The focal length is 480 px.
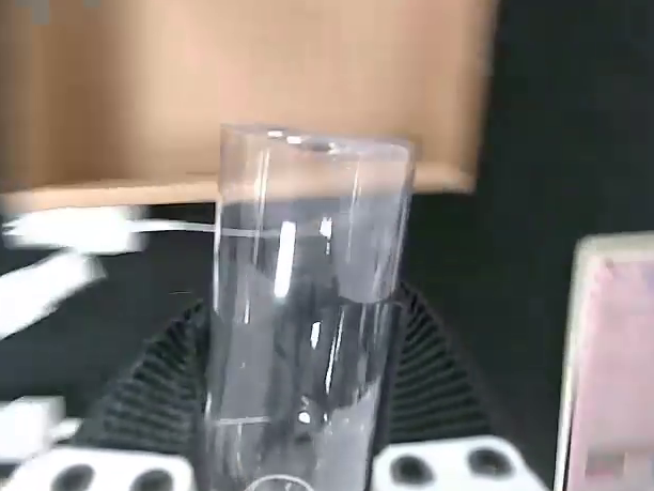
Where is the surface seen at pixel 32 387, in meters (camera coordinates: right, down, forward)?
(-0.133, 0.064, 0.217)

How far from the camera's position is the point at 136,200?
0.17 m

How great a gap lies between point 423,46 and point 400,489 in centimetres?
18.3

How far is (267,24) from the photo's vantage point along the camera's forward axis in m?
0.20

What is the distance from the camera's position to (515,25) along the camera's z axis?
0.23m

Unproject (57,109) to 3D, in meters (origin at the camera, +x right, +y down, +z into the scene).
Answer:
(-0.109, -0.055, 0.193)

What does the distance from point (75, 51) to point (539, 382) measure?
270 mm

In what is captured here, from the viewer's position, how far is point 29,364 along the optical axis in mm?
215

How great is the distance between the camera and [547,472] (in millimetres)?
275

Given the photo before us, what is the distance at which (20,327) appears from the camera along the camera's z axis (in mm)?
211

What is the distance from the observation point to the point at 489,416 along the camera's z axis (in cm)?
8.9

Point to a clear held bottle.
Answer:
[302, 227]

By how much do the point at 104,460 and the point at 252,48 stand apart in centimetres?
17.2

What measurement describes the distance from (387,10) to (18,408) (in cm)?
23.8

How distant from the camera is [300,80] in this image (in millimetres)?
208
